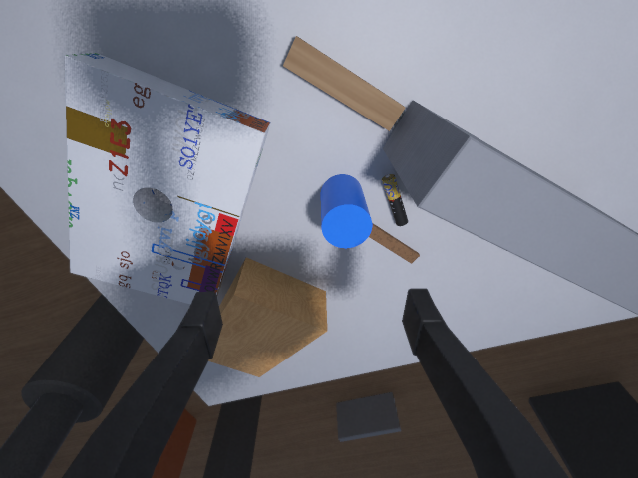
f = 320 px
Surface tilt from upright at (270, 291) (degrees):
0
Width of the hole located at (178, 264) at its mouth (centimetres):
1
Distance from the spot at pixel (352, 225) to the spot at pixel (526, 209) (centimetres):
10
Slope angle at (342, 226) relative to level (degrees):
0
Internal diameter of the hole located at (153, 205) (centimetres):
3
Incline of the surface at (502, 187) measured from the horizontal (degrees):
0
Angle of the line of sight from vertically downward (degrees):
33
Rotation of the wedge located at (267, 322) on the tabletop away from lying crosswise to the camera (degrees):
60
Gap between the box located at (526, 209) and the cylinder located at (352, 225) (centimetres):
3
